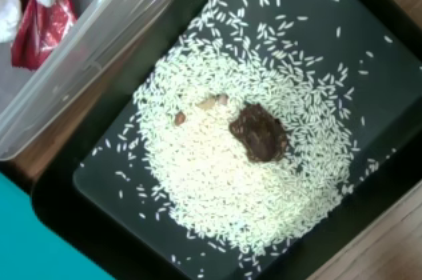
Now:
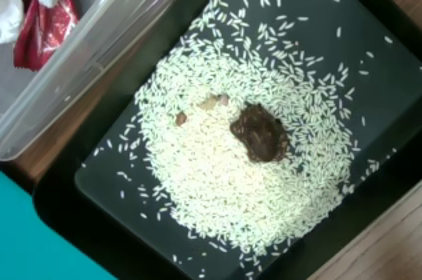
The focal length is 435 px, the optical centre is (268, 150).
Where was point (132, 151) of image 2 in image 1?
[131, 151]
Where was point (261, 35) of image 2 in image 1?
[260, 34]
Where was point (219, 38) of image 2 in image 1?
[218, 37]
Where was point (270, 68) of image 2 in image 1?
[269, 68]
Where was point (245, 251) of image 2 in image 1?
[244, 251]
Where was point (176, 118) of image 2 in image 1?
[175, 117]
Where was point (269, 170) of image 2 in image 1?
[268, 169]
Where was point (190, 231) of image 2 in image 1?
[189, 231]
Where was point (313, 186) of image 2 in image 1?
[312, 186]
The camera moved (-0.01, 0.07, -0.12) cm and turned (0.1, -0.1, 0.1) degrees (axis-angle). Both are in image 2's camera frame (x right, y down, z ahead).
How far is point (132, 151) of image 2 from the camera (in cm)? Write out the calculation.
Match in image 1: (131, 151)
Lens distortion: small
With the camera's turn undone = (131, 151) rotated by (-0.1, 0.1, -0.1) degrees = (132, 152)
Disparity in y = 152 − 151 = 1 px, too small to triangulate
Estimated depth ≈ 33.1 cm
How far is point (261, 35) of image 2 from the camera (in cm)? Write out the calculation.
Match in image 1: (260, 34)
Lens distortion: small
With the camera's turn undone = (260, 34) rotated by (-0.1, 0.1, -0.1) degrees = (261, 35)
Disparity in x = 261 − 261 = 0 px, too small to triangulate
Estimated depth ≈ 29.3 cm
